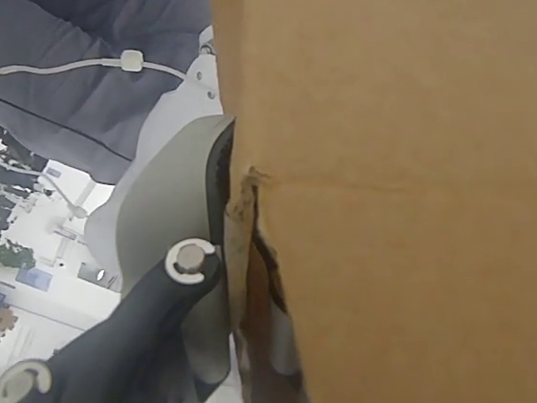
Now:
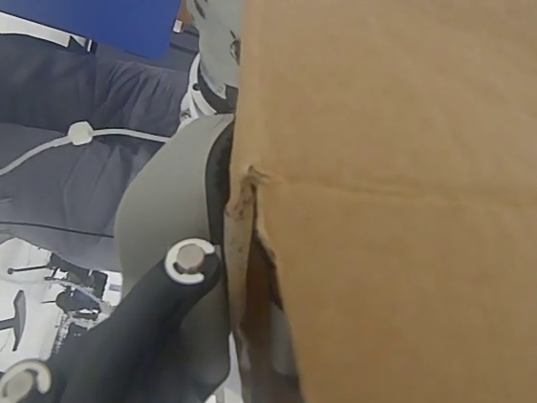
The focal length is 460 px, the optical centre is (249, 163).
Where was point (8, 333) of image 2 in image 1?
out of view
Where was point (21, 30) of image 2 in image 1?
out of view
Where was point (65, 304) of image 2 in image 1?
out of view
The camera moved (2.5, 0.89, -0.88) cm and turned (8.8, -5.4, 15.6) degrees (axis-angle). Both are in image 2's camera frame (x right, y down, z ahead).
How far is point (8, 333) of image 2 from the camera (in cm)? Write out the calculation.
Same point in image 1: out of view, so can't triangulate
Depth ≈ 151.9 cm
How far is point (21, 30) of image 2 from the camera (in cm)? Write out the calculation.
Same point in image 1: out of view, so can't triangulate
Depth ≈ 94.3 cm
